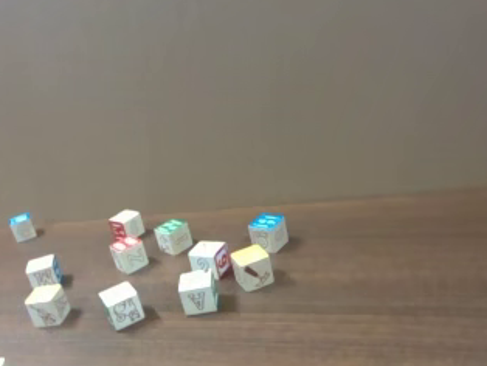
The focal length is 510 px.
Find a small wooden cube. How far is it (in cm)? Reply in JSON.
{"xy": [120, 300], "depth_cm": 45.9}
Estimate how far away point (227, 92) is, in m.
0.60
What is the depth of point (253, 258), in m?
0.47
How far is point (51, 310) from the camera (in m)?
0.49
